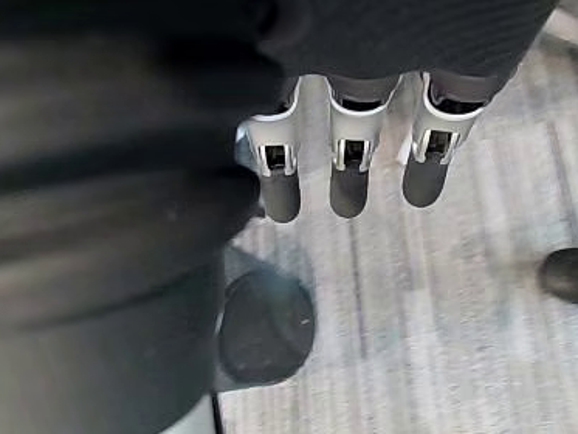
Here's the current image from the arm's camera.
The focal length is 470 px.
How far is the surface at <275, 253> to the surface at <199, 423> (m)? Reply in plain English.
Answer: About 0.678 meters.
I want to know how far the surface at <467, 93> is from the camera. Answer in m. Reply in plain English.
Answer: The depth is 0.114 meters.
Under 1 meter from the camera, the surface at <275, 253>?
Answer: Yep
